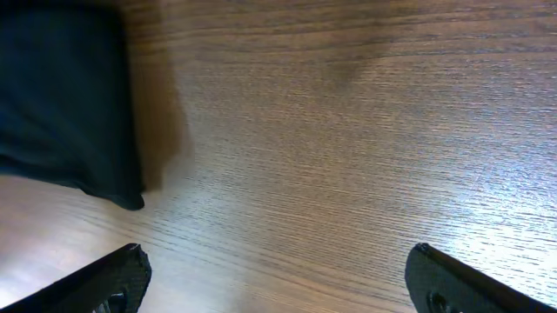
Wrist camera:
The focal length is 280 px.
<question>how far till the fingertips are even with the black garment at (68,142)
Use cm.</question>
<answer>14.4</answer>
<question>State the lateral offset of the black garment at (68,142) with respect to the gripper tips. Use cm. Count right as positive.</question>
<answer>-17.4</answer>
